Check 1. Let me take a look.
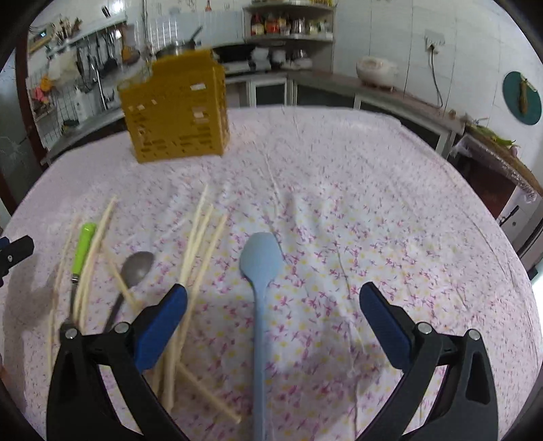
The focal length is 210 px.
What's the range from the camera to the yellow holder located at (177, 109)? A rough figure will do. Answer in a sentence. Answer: It's about 23 cm away.
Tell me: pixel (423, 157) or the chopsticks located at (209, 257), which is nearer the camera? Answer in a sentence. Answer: The chopsticks located at (209, 257) are closest.
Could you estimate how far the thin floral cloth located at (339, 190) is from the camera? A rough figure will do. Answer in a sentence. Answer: It's about 23 cm away.
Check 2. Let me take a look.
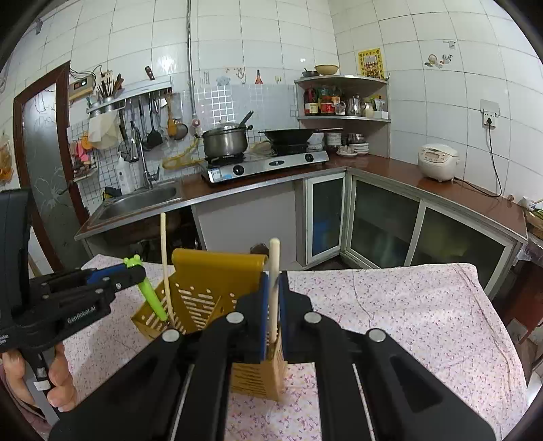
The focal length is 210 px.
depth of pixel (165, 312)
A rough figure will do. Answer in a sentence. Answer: I'd estimate 21 cm.
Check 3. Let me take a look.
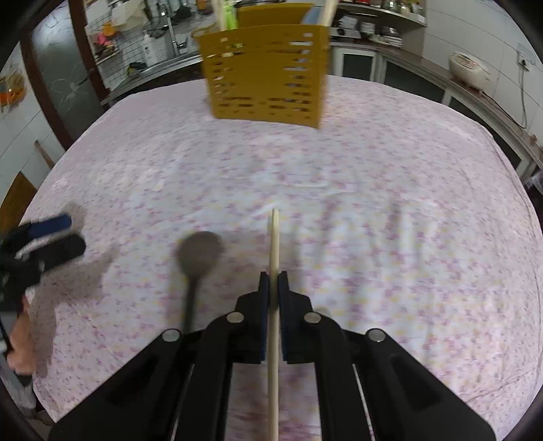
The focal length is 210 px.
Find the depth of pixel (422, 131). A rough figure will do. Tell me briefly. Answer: Roughly 23 cm from the viewpoint.
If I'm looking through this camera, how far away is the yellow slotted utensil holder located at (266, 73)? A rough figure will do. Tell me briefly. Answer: Roughly 19 cm.
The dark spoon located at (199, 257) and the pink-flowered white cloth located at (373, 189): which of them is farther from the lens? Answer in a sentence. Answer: That's the pink-flowered white cloth.
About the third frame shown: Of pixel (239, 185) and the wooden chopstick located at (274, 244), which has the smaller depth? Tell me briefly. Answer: The wooden chopstick located at (274, 244).
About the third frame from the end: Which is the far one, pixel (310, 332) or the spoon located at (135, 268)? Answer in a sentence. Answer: The spoon located at (135, 268) sits farther back.
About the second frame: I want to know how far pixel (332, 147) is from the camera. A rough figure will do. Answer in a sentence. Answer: Its depth is about 164 cm.
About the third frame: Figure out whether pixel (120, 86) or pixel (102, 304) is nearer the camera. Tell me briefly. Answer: Pixel (102, 304), by the look of it.
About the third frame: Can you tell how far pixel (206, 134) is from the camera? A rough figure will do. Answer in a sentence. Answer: I'd say 24 cm.
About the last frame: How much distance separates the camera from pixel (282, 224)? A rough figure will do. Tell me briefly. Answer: Maybe 16 cm.
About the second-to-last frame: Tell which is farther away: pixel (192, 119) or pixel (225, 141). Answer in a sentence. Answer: Pixel (192, 119) is deeper.
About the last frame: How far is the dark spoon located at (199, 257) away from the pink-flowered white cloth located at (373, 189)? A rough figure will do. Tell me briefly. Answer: Just about 16 cm.
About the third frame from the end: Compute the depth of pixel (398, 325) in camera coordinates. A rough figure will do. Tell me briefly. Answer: Approximately 7 cm.
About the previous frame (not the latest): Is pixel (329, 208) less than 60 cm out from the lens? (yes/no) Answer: No
